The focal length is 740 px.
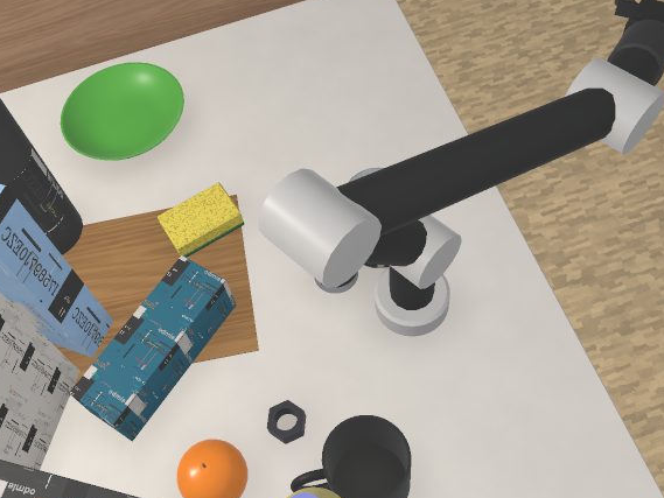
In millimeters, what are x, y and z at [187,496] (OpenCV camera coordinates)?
(-145, 248, 727)

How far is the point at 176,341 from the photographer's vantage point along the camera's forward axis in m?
0.802

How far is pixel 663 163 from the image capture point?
2.047 m

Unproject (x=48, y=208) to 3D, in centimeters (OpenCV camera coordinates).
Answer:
(-34.2, -4.9, 88.6)

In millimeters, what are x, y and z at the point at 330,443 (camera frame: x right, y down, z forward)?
(-1, 190, 715)

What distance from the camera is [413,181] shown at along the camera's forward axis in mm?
594

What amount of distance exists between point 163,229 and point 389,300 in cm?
30.6

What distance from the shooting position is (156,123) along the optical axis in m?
1.050

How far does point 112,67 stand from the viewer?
107.5 centimetres

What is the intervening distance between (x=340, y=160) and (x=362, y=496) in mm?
442

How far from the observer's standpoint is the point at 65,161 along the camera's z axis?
103.3 centimetres

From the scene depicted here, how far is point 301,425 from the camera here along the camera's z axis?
2.586 ft

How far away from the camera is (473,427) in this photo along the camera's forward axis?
0.793m

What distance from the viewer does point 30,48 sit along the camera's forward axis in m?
1.102
